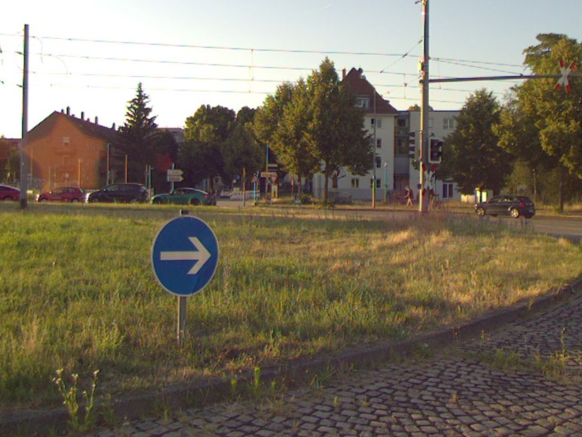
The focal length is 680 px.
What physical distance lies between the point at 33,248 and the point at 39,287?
9.92 feet

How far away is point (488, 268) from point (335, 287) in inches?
129

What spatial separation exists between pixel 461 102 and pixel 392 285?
55.6 meters

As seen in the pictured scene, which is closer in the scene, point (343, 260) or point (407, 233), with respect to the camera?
point (343, 260)

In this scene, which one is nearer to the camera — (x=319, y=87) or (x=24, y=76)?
(x=24, y=76)

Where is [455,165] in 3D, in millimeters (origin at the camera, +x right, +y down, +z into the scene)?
(14397, -4486, 60453)

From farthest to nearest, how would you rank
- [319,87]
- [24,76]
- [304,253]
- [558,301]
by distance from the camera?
[319,87] → [24,76] → [304,253] → [558,301]

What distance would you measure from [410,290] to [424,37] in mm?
20358

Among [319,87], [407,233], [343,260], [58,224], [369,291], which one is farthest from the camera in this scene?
[319,87]

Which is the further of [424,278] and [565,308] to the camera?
[424,278]

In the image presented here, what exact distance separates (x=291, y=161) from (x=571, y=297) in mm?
53767

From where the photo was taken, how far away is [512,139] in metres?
48.1

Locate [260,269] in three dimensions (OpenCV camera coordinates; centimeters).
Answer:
(-39, 60, 861)

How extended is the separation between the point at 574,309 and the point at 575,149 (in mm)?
41209

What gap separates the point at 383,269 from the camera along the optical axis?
377 inches

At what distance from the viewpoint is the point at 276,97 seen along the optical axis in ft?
228

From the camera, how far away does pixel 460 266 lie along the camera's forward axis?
9.92 metres

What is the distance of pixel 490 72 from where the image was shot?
2724cm

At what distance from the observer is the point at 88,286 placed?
717cm

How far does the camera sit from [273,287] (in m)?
7.49

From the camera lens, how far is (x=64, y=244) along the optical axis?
10.4 metres

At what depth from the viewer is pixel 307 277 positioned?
26.5ft

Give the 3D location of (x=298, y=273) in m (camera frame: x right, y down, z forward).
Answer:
(0.09, 0.65, 8.46)
